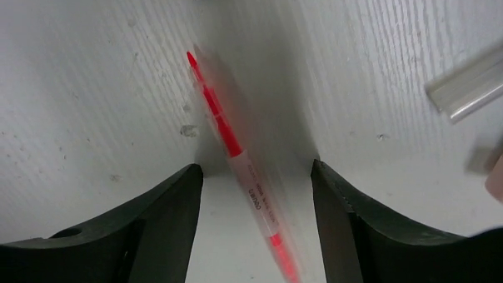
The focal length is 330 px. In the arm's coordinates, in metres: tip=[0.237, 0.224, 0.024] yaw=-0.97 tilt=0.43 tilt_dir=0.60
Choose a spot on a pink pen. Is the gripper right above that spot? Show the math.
Pink pen: at (239, 161)
Where the gripper would land: (256, 170)
Error right in the image ≈ -0.008 m
Error up in the image ≈ 0.006 m
Image right, in the arm's axes = (cos(yaw), sin(yaw)) = (cos(-0.97), sin(-0.97)) = (0.565, -0.825)
Image up, in the arm's axes = (-sin(yaw), cos(yaw)) = (0.825, 0.565)
Move = error right * image right + error up * image up = -0.008 * (0.565, -0.825) + 0.006 * (0.825, 0.565) = (0.000, 0.010) m
Target = tip + move = (0.237, 0.224) + (0.000, 0.010) = (0.237, 0.234) m
Distance to move = sqrt(0.000^2 + 0.010^2) = 0.010 m
Lined up (within 0.02 m)? 0.010 < 0.02, so yes
